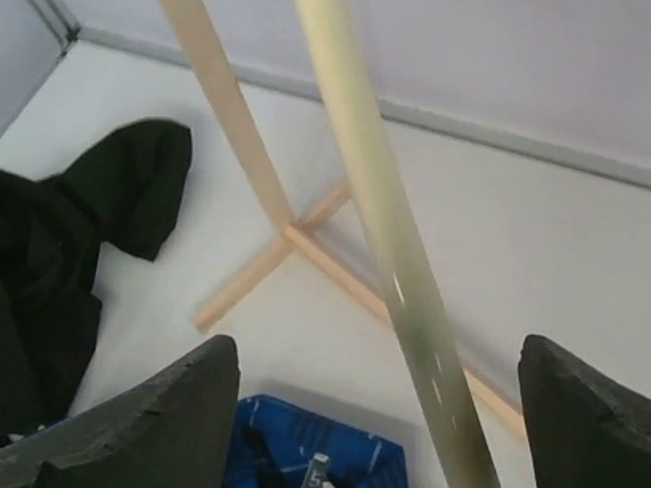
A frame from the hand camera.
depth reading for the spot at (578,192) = 65.5 cm
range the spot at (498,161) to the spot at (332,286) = 23.5 cm
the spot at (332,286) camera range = 65.7 cm
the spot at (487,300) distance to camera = 61.5 cm
